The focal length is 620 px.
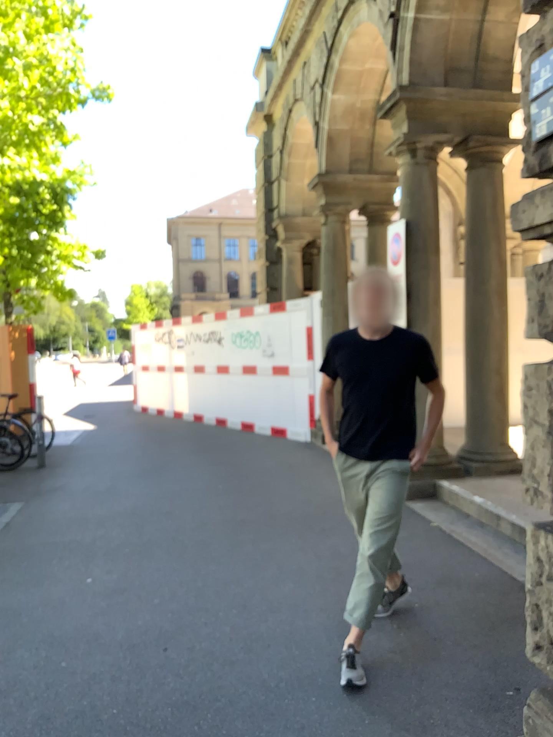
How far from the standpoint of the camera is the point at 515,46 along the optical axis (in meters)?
1.88

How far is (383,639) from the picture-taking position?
3.03 m

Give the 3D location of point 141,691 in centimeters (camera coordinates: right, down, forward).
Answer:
(-59, 140, 269)

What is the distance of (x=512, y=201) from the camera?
6.38 feet

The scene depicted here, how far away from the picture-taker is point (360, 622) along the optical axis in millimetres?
2709

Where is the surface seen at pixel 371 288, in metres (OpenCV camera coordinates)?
(0.43, -0.36, 2.83)

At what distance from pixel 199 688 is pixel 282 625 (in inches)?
26.4

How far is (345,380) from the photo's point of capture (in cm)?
297

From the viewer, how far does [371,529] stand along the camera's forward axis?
2830 mm

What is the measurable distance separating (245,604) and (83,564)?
139 cm

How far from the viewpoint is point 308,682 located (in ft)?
8.84

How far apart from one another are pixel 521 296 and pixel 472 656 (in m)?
1.81

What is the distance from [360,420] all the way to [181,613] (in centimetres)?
154

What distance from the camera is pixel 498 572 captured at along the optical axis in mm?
3865

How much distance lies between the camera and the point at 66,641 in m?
3.18

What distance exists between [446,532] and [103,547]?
255cm

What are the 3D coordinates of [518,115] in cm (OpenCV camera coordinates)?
(72, -75, 187)
